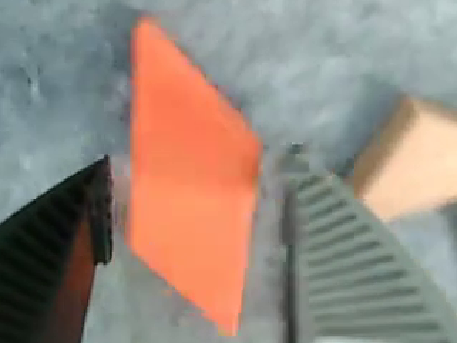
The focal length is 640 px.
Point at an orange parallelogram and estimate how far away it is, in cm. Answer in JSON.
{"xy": [185, 171], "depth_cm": 12.8}
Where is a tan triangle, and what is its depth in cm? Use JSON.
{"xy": [434, 157], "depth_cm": 12.4}
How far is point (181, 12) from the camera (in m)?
0.119
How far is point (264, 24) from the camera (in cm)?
12.0
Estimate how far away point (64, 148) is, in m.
0.133
